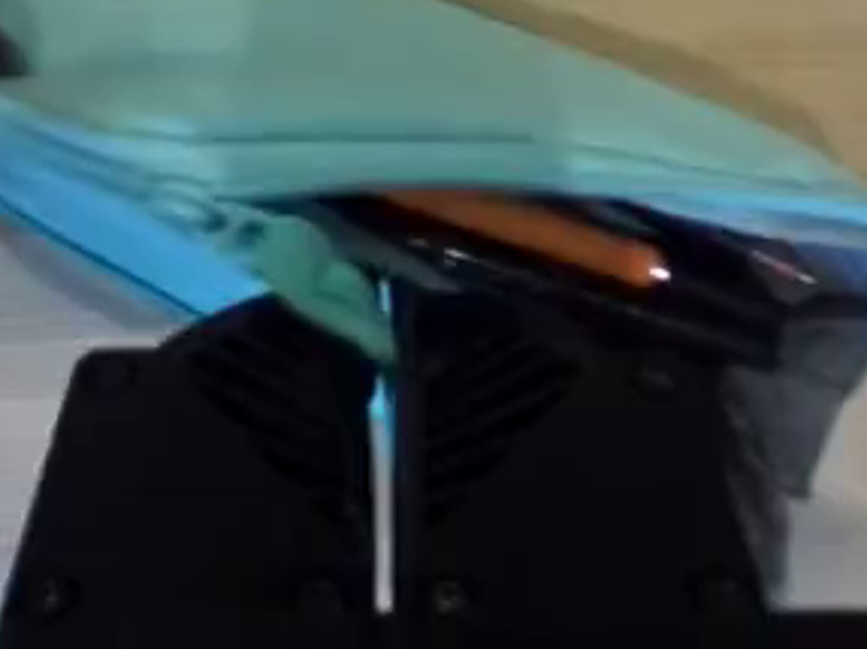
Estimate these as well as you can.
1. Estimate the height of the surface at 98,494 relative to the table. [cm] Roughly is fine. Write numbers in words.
seventeen centimetres
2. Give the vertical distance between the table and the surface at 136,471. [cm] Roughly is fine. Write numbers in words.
seventeen centimetres
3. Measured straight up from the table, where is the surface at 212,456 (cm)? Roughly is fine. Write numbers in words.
seventeen centimetres
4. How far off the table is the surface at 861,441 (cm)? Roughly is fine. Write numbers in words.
zero centimetres
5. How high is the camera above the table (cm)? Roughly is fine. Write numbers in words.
twenty-eight centimetres
